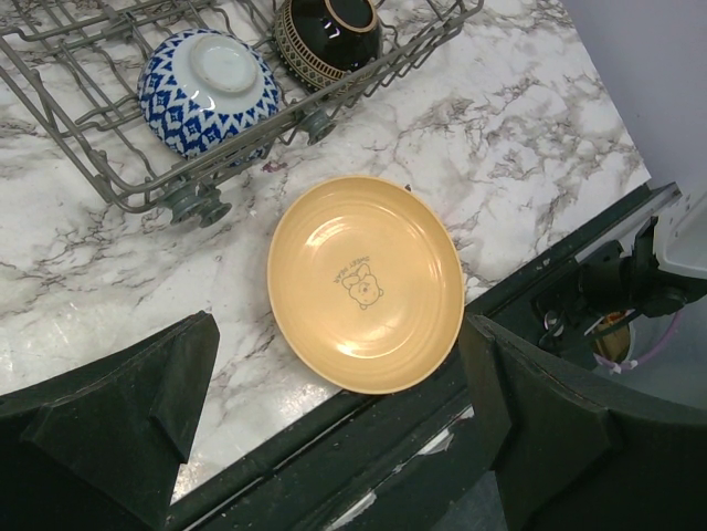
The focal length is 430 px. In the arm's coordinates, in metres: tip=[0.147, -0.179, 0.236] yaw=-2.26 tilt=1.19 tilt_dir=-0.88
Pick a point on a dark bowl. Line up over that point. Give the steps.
Dark bowl: pixel (327, 39)
Spot straight below the gripper: (228, 362)
Gap right in the image: about 0.053 m
Gap up in the image: about 0.281 m
Image right, in the arm's axes = (cos(yaw), sin(yaw)) = (cos(-2.26), sin(-2.26)) = (-0.636, -0.772)
Image up, in the arm's axes = (-sin(yaw), cos(yaw)) = (0.772, -0.636)
Move = gap right * image right + gap up * image up = 0.053 * (-0.636, -0.772) + 0.281 * (0.772, -0.636) = (0.183, -0.220) m
New position = tip + move = (0.147, -0.179) + (0.183, -0.220) = (0.330, -0.399) m
Distance to move = sqrt(0.183^2 + (-0.220)^2) = 0.286 m
Lined up to begin with (within 0.02 m)? 0.286 >= 0.02, so no
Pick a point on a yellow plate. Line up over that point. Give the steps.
Yellow plate: pixel (367, 281)
Spot straight below the gripper: (228, 362)
Gap right in the image: about 0.123 m
Gap up in the image: about 0.079 m
Image right, in the arm's axes = (cos(yaw), sin(yaw)) = (cos(-2.26), sin(-2.26)) = (-0.636, -0.772)
Image up, in the arm's axes = (-sin(yaw), cos(yaw)) = (0.772, -0.636)
Move = gap right * image right + gap up * image up = 0.123 * (-0.636, -0.772) + 0.079 * (0.772, -0.636) = (-0.017, -0.145) m
New position = tip + move = (0.147, -0.179) + (-0.017, -0.145) = (0.130, -0.324) m
Distance to move = sqrt((-0.017)^2 + (-0.145)^2) = 0.146 m
Lined up to begin with (within 0.02 m)? 0.146 >= 0.02, so no
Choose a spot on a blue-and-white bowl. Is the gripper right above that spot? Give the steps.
Blue-and-white bowl: pixel (207, 87)
Spot straight below the gripper: (228, 362)
Gap right in the image: about -0.042 m
Gap up in the image: about 0.196 m
Image right, in the arm's axes = (cos(yaw), sin(yaw)) = (cos(-2.26), sin(-2.26)) = (-0.636, -0.772)
Image up, in the arm's axes = (-sin(yaw), cos(yaw)) = (0.772, -0.636)
Move = gap right * image right + gap up * image up = -0.042 * (-0.636, -0.772) + 0.196 * (0.772, -0.636) = (0.178, -0.092) m
New position = tip + move = (0.147, -0.179) + (0.178, -0.092) = (0.325, -0.271) m
Distance to move = sqrt(0.178^2 + (-0.092)^2) = 0.200 m
Lined up (within 0.02 m)? 0.200 >= 0.02, so no
